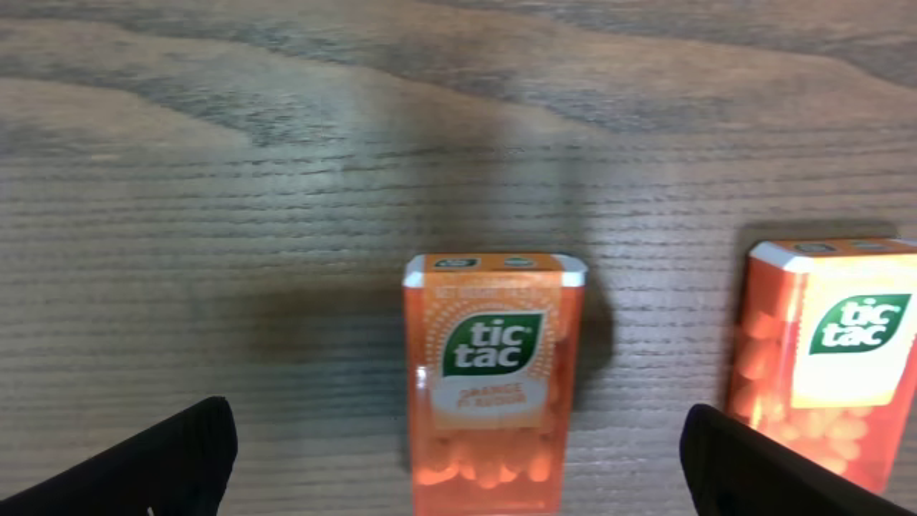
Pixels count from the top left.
**Please tell me how far I should go up or down in the end effector's frame to center on the orange rectangular plastic mint box at pixel (492, 303). Report lengths in mm. No need to be exact. Leave out the unit. Use signs: + is up.**
24

**the depth at the orange rectangular plastic mint box at pixel (492, 303) (mm)? No need to be exact. Leave out the unit.**
96

**Tell me the sideways offset of the orange rectangular plastic mint box at pixel (492, 303) relative to the end effector. Report lengths in mm. No need to be exact. Leave out the unit. Count right as positive.**
8

